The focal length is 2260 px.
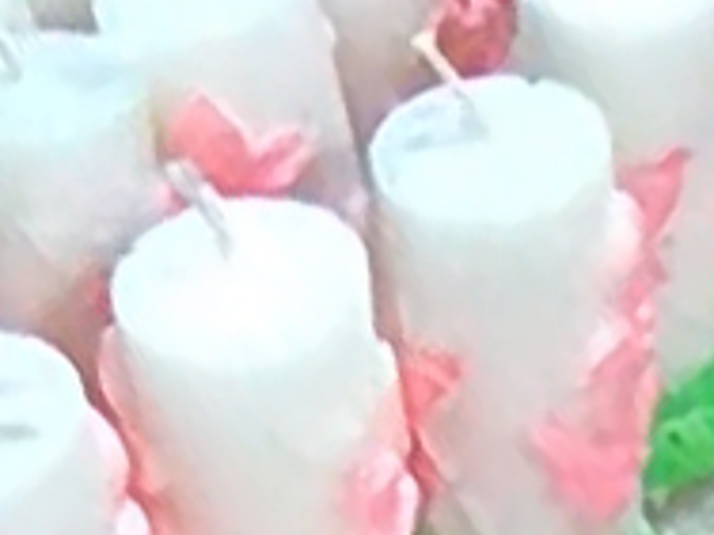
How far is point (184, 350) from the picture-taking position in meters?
0.317

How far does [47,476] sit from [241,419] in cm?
3.9

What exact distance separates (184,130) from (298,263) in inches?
2.22

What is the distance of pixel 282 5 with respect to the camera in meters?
0.377

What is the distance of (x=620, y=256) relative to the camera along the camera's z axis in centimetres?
34.0

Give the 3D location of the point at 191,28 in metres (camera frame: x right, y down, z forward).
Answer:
(-0.027, -0.039, 0.370)

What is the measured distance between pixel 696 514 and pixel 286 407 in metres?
0.125

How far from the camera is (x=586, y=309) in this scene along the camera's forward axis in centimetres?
34.1

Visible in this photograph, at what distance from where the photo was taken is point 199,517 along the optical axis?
0.326m

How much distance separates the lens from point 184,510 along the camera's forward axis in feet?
1.067

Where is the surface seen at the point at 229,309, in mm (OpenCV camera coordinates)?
(-18, 6, 318)

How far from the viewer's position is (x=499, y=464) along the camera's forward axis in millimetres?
353

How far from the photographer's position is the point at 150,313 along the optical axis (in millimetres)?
319

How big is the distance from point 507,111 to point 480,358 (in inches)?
1.48

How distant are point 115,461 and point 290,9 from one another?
0.321ft

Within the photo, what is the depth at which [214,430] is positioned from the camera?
320mm

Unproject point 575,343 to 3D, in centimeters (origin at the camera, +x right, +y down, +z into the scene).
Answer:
(3.3, 1.2, 34.3)
